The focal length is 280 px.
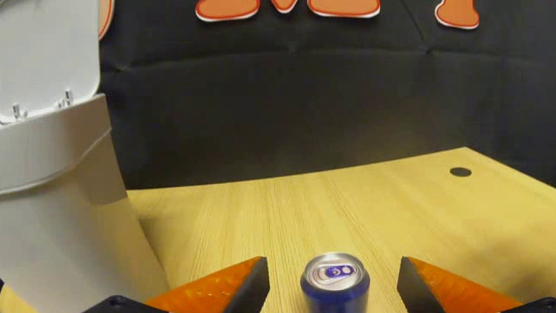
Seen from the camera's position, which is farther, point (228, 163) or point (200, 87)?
point (228, 163)

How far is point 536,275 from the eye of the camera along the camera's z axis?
8.73 inches

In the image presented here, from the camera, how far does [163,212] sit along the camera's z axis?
1.860 ft

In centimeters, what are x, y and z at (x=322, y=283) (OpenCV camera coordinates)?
(3.4, 12.9, 21.7)

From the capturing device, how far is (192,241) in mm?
463

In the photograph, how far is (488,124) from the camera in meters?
0.69

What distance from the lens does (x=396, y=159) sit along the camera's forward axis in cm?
71.6

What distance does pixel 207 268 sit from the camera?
39.2cm

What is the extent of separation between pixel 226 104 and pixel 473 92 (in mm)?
681

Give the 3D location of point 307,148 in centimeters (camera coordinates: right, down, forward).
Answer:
(7.0, -2.2, 66.0)

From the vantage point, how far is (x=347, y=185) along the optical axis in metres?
0.61

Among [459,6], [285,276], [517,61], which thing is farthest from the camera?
[517,61]

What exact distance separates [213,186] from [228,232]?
0.708 feet

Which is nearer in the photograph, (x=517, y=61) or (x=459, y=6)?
(x=459, y=6)

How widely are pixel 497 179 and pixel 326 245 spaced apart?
47.0 centimetres

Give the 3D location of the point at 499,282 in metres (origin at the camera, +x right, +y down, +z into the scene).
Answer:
(0.289, 0.213, 0.246)

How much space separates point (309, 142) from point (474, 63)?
53.4cm

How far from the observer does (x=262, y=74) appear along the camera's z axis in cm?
54.8

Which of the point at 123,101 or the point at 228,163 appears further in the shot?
the point at 228,163

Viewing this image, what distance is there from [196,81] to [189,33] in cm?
11.6

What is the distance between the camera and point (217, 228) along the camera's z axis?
0.50 metres

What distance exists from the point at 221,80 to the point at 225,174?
258 mm

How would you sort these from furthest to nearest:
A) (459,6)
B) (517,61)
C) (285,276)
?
(517,61)
(459,6)
(285,276)
